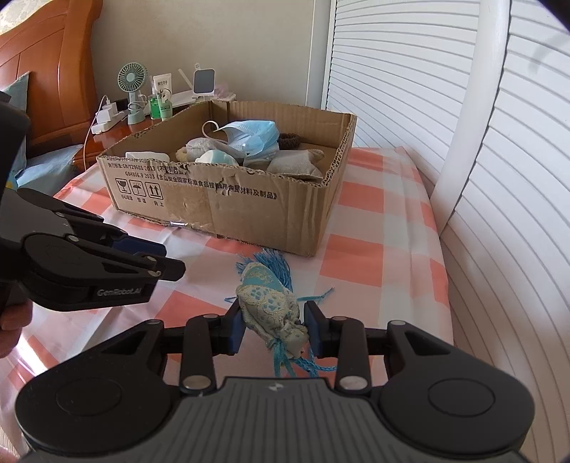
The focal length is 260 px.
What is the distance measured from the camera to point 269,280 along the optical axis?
13.7 cm

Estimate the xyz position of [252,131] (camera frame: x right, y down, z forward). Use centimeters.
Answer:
(-3.4, -15.8, 34.8)

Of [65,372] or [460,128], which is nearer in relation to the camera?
[65,372]

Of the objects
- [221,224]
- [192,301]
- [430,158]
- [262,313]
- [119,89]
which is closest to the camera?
[262,313]

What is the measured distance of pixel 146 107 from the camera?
2.445 feet

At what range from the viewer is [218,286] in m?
0.218

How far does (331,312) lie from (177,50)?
101.9 centimetres

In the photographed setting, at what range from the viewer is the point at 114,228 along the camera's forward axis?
0.592ft

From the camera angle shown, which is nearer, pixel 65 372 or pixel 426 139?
pixel 65 372

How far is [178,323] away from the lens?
0.190m

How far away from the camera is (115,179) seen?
249 mm

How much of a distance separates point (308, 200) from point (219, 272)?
0.100 m

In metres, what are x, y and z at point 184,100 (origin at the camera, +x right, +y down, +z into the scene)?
(-0.313, -0.490, 0.768)

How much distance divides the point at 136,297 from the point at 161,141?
278mm

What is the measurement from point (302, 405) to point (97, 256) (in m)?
0.128

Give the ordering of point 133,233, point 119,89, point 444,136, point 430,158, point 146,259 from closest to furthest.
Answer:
point 146,259 → point 133,233 → point 444,136 → point 430,158 → point 119,89

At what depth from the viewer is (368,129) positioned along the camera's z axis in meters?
0.598

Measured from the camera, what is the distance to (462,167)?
0.266m

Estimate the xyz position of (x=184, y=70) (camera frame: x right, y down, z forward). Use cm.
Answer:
(-34.5, -65.2, 79.5)

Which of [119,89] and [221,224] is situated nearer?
[221,224]

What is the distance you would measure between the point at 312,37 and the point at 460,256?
912 millimetres

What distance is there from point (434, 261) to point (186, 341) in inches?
9.86

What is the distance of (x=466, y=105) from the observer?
9.08 inches
